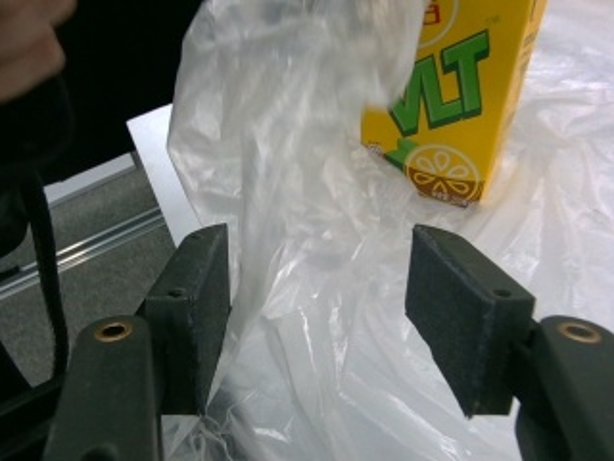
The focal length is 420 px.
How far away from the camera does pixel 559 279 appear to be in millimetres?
172

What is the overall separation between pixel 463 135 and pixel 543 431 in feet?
0.469

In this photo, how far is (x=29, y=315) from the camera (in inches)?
42.52

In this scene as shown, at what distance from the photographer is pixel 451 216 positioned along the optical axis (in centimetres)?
20.3

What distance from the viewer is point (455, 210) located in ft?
0.673

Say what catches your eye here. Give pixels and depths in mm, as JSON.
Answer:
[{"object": "yellow carton", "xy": [455, 95], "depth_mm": 175}]

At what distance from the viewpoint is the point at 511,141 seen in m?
0.231

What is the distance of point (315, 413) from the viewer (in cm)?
15.0

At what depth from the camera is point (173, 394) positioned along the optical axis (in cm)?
7.3

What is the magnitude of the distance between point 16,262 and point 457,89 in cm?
142.4

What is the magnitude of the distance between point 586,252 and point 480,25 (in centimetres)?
10.3

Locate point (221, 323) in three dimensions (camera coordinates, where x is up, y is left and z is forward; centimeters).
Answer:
(-2.2, 2.0, 9.7)

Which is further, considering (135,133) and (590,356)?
(135,133)

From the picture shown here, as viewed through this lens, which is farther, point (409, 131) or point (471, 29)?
point (409, 131)

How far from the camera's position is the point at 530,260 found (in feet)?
0.591

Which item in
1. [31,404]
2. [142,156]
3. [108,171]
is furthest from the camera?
[108,171]

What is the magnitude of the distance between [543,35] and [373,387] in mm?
286

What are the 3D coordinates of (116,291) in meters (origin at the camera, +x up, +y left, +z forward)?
(-0.162, 0.513, 1.091)
